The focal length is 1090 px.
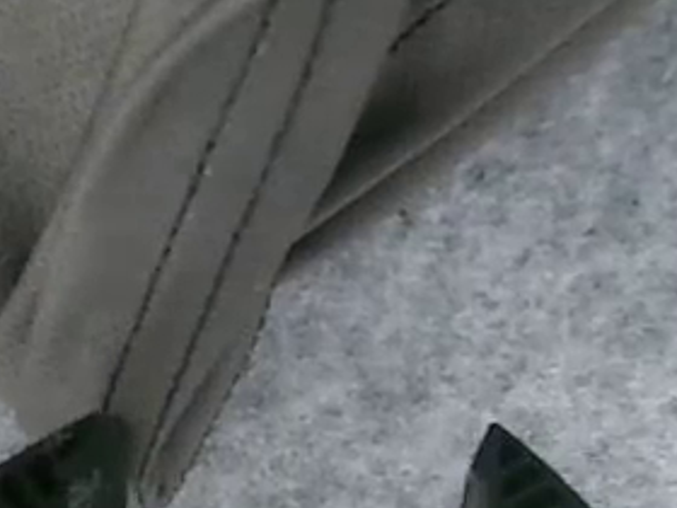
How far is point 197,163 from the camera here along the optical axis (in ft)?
0.349

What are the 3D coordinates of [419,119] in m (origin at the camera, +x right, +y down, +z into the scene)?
(0.009, -0.015, 0.126)

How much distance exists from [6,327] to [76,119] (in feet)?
0.094

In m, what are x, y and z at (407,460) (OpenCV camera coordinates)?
(0.009, 0.029, 0.153)

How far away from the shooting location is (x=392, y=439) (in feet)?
0.497

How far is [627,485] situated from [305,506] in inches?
1.73

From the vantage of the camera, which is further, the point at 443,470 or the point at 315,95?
the point at 443,470

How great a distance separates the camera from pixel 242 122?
10.5cm

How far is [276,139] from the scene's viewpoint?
0.350ft

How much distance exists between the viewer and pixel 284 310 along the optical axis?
142 millimetres

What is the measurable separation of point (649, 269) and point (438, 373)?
2.9 centimetres

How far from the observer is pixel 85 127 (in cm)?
12.8

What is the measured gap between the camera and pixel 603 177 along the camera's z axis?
5.28 inches

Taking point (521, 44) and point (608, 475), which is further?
point (608, 475)

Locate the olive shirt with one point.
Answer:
[223,226]

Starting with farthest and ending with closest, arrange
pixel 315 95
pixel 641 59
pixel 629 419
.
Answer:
pixel 629 419 → pixel 641 59 → pixel 315 95

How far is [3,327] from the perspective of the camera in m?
0.135
